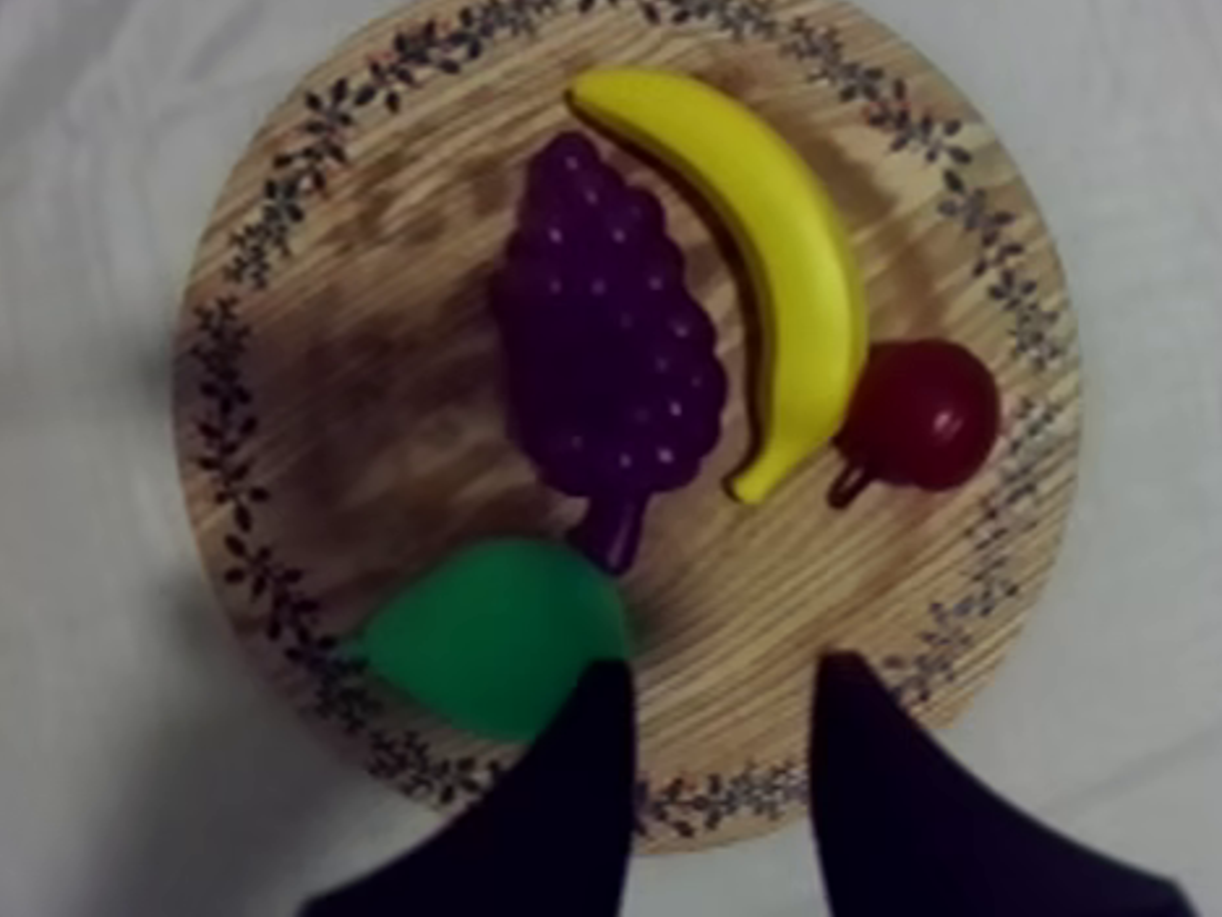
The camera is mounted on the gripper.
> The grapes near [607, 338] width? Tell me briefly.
6.7 centimeters
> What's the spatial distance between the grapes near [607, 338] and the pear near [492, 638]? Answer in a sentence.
That's roughly 9.9 centimeters.
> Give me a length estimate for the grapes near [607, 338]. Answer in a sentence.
I make the grapes near [607, 338] about 11.0 centimeters.
